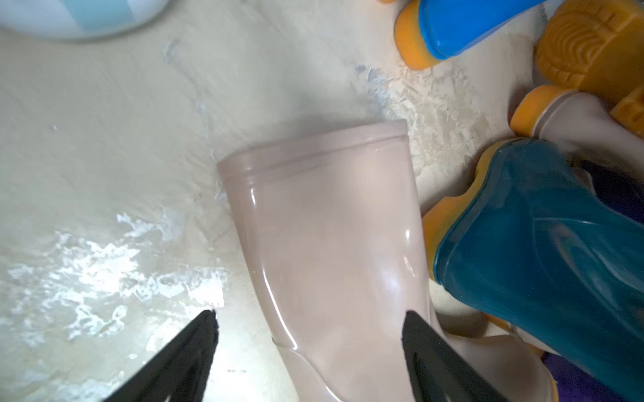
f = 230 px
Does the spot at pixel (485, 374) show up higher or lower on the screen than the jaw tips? lower
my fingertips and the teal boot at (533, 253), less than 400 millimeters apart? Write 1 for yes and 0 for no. 1
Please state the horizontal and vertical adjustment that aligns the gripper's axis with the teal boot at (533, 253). right: 164 millimeters and down: 23 millimeters
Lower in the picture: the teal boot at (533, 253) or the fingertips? the fingertips
